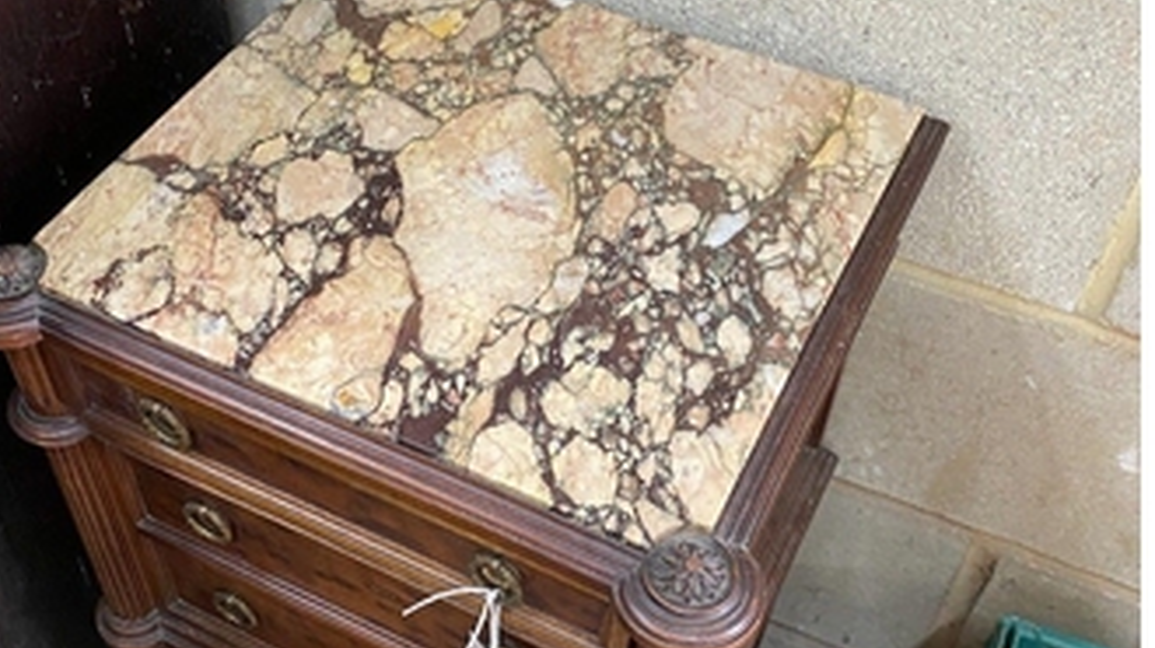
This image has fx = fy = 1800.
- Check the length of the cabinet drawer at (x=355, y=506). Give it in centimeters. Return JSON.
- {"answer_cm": 32.0}
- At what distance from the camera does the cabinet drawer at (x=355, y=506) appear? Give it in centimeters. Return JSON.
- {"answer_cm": 97.4}
